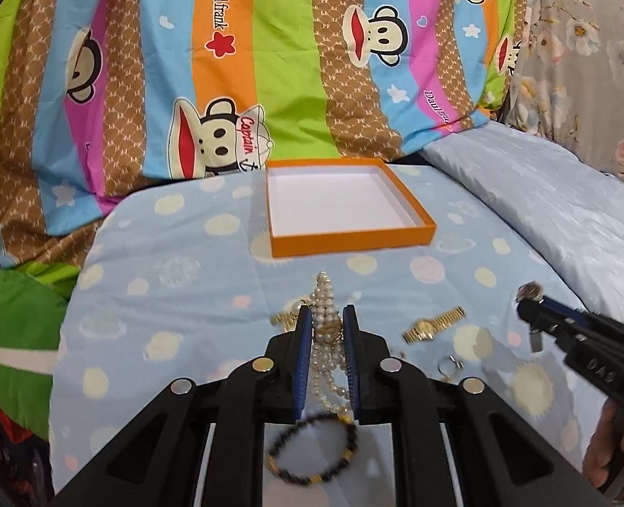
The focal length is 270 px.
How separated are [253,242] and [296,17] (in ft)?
1.760

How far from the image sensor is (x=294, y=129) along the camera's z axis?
52.7cm

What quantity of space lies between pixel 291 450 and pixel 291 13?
740 millimetres

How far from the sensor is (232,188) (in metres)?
0.415

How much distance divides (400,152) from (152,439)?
1.984ft

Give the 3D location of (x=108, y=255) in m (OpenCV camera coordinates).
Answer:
(-0.276, 0.006, 0.291)

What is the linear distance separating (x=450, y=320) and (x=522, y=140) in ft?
2.799

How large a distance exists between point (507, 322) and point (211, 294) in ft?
1.066

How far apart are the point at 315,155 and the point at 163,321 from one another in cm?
43.9

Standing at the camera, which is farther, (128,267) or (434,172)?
(434,172)

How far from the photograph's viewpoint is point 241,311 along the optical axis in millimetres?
253

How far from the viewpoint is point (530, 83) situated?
70.0 cm

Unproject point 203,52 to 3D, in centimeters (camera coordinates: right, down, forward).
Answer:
(-22.5, -39.6, 39.9)

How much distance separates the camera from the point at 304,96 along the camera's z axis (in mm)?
496

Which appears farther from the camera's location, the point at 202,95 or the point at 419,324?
the point at 202,95

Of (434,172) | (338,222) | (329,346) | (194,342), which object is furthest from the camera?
(434,172)

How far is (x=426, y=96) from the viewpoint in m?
0.607

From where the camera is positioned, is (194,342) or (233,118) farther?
(233,118)

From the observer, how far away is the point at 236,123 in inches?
19.08

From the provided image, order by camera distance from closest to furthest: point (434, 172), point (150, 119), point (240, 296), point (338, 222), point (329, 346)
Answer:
point (329, 346) < point (240, 296) < point (338, 222) < point (150, 119) < point (434, 172)

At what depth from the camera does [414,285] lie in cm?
28.3

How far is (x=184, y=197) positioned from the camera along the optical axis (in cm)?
39.2

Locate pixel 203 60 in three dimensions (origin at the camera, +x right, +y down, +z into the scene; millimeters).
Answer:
(-223, -380, 404)
